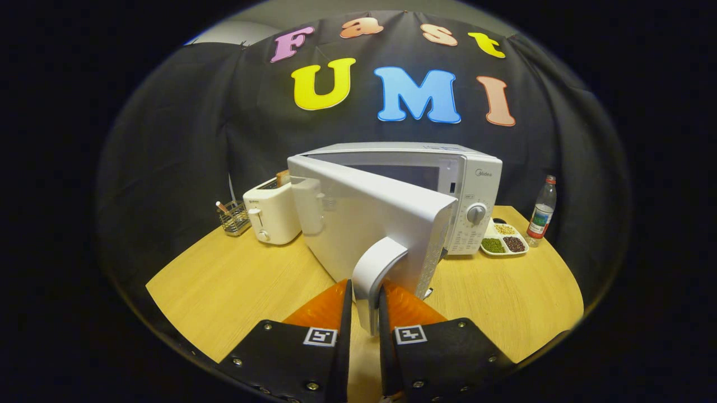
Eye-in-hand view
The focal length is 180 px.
The estimated depth of the point at <475, 286> from the camera is 266 mm.
Of the point at <262, 247> and the point at <404, 123>, the one farther from the camera is the point at <404, 123>.
The camera sees the point at <249, 327> at a depth of 206 mm.
The depth of the point at <250, 116> minus the depth of the point at <457, 239> comes out to 364 mm.
The point at <291, 284> is at a depth of 321 mm.
The point at <249, 327> lies at a distance from the point at <457, 239> of about 438 mm.
